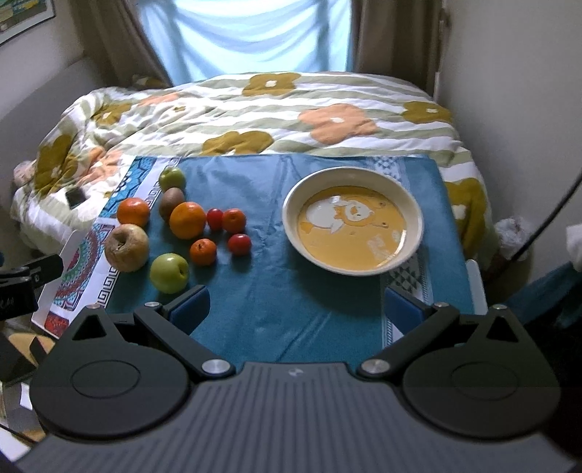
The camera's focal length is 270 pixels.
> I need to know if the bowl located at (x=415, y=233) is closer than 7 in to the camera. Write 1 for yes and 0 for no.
0
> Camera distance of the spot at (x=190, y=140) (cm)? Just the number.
96.0
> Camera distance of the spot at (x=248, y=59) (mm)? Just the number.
1486
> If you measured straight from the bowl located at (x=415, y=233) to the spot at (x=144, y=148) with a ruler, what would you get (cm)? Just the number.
105.2
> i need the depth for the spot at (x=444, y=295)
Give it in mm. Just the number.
312
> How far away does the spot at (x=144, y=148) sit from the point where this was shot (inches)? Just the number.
38.3
